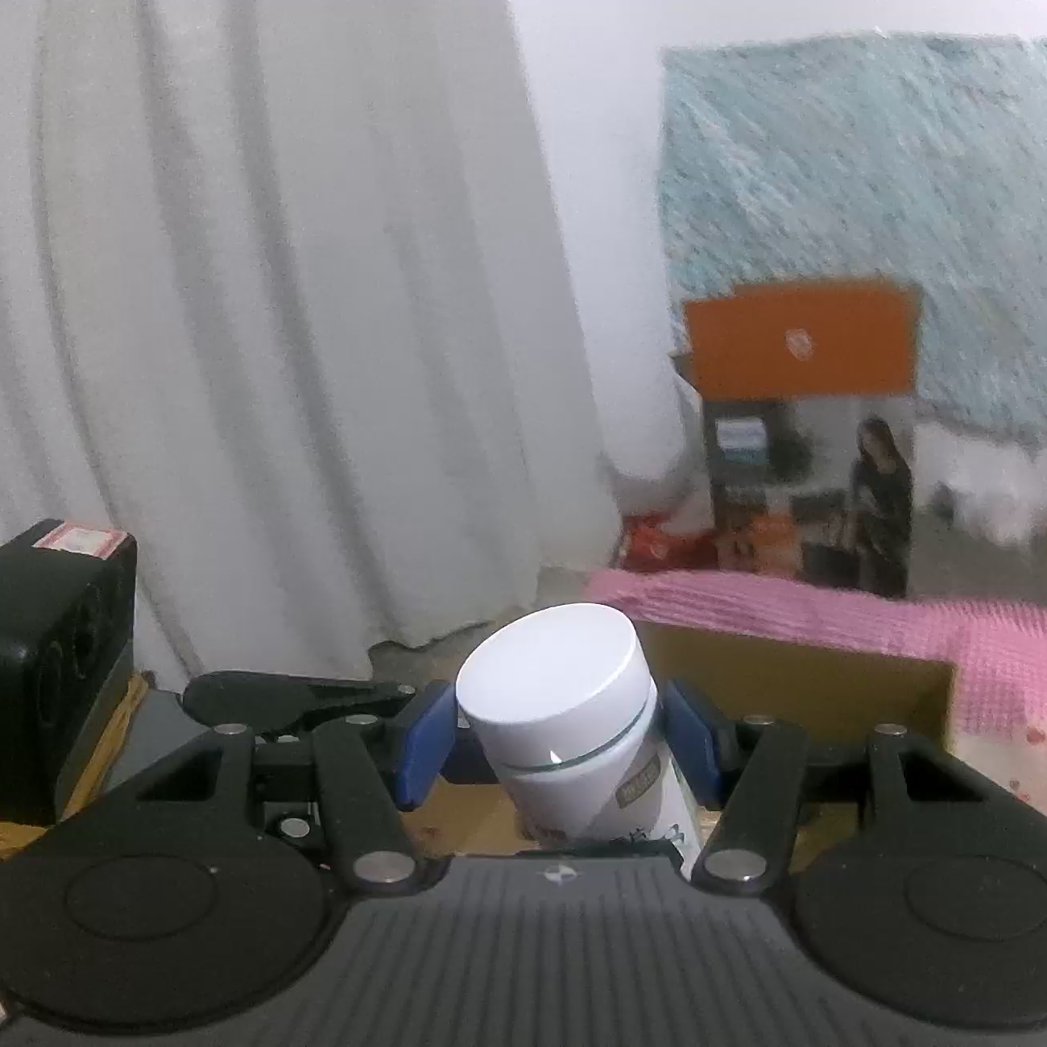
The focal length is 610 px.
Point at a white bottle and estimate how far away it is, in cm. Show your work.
Location: (558, 699)
Endpoints: (500, 781), (657, 724)
Span in pixels = sqrt((657 - 500)^2 + (781 - 724)^2) = 167 px
Physical span: about 3.6 cm
Distance from the camera = focal length * physical span / span in pixels = 610 * 3.6 / 167 = 13.1 cm
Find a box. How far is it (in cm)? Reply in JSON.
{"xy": [800, 372], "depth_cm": 99.0}
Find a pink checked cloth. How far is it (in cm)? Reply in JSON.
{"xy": [1024, 663], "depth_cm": 38.3}
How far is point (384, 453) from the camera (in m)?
1.26
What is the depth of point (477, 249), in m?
1.35
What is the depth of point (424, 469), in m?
1.33
